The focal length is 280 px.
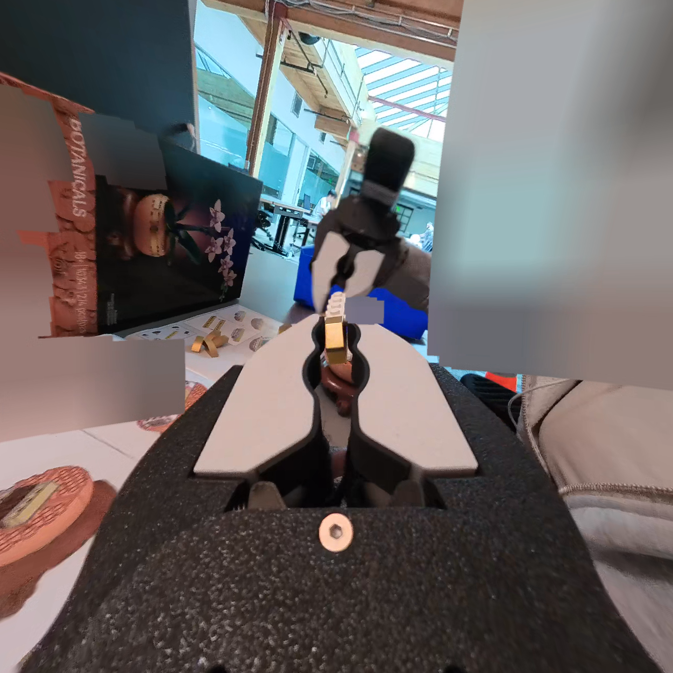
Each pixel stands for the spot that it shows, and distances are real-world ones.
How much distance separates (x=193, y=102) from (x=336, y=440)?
0.53m

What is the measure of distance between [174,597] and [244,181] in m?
0.43

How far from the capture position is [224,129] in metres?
4.97

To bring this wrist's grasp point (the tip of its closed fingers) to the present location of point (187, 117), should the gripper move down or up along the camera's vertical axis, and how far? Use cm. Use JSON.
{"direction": "up", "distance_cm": 32.1}

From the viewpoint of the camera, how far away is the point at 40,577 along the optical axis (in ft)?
0.40

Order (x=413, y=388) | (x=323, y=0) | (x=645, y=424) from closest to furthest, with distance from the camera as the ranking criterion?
(x=413, y=388), (x=645, y=424), (x=323, y=0)

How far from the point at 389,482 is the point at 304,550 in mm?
30

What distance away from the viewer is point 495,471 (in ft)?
0.20

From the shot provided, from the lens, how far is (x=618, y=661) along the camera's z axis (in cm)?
3.9

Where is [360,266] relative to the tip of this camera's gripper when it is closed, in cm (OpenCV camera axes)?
(2.4, -6.3, 14.4)

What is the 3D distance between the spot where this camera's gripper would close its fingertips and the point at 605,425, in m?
0.26

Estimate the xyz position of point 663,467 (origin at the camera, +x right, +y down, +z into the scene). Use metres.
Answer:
(0.230, 0.092, 0.198)

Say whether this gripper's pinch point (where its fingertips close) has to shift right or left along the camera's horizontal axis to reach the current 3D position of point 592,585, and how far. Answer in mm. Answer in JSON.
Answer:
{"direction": "right", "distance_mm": 42}

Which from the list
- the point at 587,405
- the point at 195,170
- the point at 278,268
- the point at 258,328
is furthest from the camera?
the point at 278,268

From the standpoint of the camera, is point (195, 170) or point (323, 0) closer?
point (195, 170)

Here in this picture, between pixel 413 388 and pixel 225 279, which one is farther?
pixel 225 279

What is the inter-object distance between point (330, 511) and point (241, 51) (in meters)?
6.88

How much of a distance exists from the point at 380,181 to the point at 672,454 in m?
0.32

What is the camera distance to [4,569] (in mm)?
120

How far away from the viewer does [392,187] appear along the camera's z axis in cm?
28.6

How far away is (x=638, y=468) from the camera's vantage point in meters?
0.21

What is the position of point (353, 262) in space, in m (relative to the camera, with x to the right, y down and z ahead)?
(0.018, -0.077, 0.293)

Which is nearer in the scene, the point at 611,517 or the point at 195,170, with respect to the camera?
the point at 611,517

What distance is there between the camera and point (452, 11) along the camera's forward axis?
3250mm

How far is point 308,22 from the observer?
363.6 cm

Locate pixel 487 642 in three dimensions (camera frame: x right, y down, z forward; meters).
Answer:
(0.021, 0.041, 0.038)

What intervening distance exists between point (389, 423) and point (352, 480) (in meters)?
0.16
